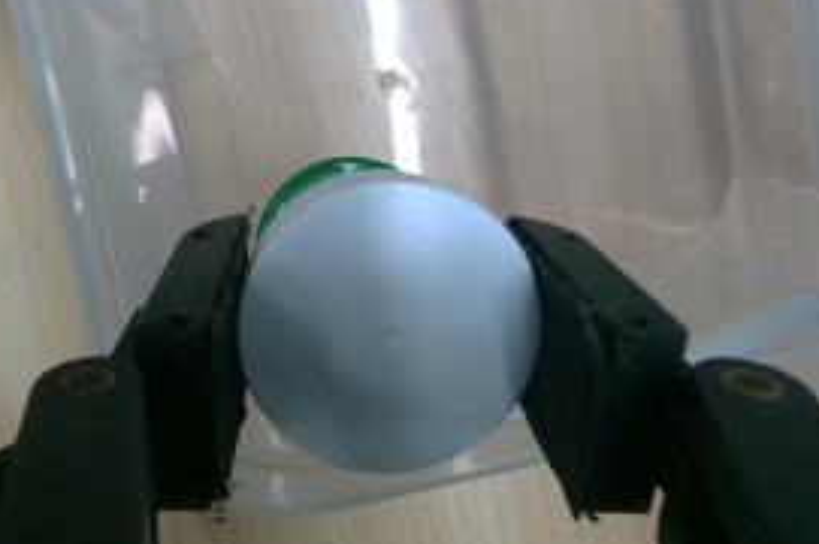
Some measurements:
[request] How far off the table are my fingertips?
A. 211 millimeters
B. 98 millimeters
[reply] B. 98 millimeters
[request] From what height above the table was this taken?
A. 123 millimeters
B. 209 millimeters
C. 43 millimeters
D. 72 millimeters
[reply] B. 209 millimeters
